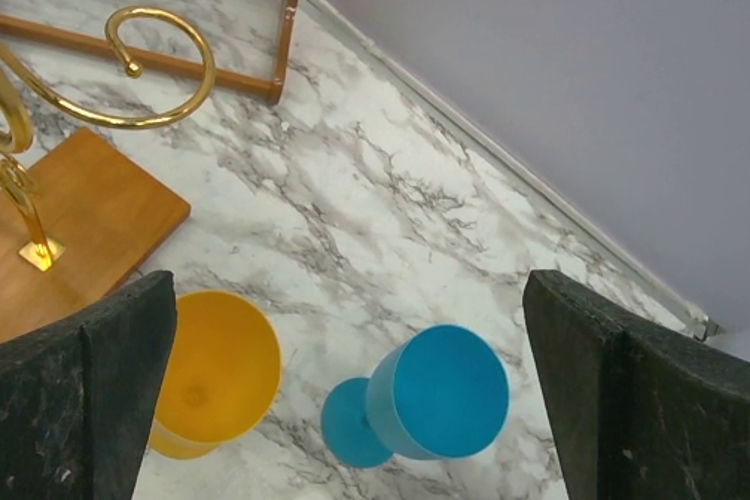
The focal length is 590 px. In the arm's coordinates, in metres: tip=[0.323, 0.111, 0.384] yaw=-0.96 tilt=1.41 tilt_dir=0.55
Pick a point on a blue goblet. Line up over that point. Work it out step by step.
Blue goblet: at (432, 402)
Spot straight below the gripper: (221, 430)
Gap right in the image ≈ 0.159 m
Gap up in the image ≈ 0.033 m
Image right, in the arm's axes = (cos(yaw), sin(yaw)) = (cos(-0.96), sin(-0.96)) = (0.574, -0.819)
Image up, in the arm's axes = (-sin(yaw), cos(yaw)) = (0.819, 0.574)
Move = gap right × image right + gap up × image up = 0.159 × (0.574, -0.819) + 0.033 × (0.819, 0.574) = (0.118, -0.111) m
Target = tip + move = (0.323, 0.111) + (0.118, -0.111) = (0.441, 0.000) m
Distance to move = √(0.118² + (-0.111)²) = 0.162 m
Lined up to begin with (within 0.02 m)? 0.162 ≥ 0.02, so no
